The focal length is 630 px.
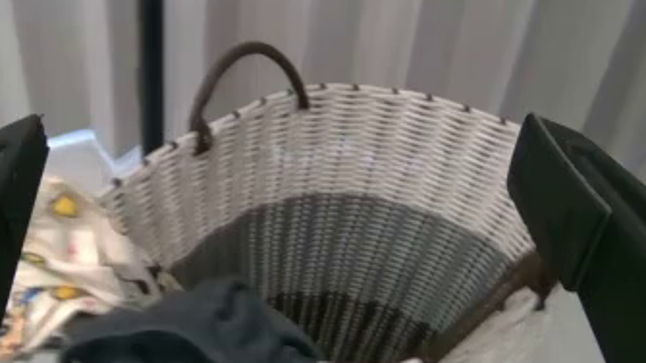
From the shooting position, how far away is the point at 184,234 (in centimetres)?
61.1

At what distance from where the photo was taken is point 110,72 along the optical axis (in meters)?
1.18

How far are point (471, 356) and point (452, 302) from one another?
15.75 inches

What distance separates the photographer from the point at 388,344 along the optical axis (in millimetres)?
853

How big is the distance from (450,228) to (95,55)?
79.1cm

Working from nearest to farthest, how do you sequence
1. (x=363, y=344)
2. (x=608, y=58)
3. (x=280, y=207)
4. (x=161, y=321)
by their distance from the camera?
(x=161, y=321)
(x=280, y=207)
(x=363, y=344)
(x=608, y=58)

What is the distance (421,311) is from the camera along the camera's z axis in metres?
0.84

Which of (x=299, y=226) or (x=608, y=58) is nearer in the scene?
(x=299, y=226)

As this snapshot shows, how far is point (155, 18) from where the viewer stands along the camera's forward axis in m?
0.54

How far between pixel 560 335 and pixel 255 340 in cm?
85.3

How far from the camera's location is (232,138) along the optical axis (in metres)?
0.60

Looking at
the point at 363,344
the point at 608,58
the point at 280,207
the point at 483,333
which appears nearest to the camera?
the point at 483,333

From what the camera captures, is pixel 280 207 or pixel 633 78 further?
pixel 633 78

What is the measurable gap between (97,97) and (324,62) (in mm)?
477

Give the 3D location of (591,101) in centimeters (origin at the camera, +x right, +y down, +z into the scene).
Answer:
(56.5, -17.3, 141.3)

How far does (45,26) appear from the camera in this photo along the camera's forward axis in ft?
3.77

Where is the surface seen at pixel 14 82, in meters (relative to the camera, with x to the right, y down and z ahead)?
(-0.638, -0.205, 1.205)

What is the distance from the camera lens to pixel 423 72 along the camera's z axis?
1317mm

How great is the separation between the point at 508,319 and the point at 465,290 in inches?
14.65

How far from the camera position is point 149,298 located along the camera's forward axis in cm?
45.3

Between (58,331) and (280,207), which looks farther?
(280,207)

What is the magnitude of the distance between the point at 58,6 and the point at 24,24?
0.08 metres

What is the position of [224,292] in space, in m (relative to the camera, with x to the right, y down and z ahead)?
(-0.059, 0.065, 0.367)
